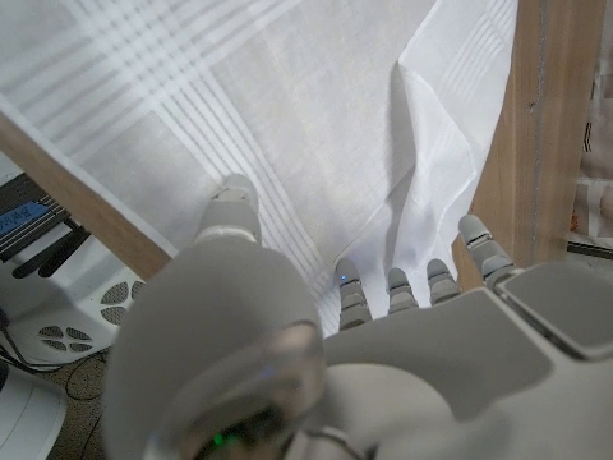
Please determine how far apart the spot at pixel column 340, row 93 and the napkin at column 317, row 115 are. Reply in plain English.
Close to 0.8 inches.

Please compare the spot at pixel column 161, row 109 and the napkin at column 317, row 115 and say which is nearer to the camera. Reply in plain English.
The nearer one is the spot at pixel column 161, row 109.

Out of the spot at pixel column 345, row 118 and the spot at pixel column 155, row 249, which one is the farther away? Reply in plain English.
The spot at pixel column 345, row 118, it's more distant.

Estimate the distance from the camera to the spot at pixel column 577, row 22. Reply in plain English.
Its depth is about 14.8 inches.

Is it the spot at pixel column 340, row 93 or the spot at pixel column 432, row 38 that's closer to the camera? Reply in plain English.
The spot at pixel column 340, row 93 is closest.

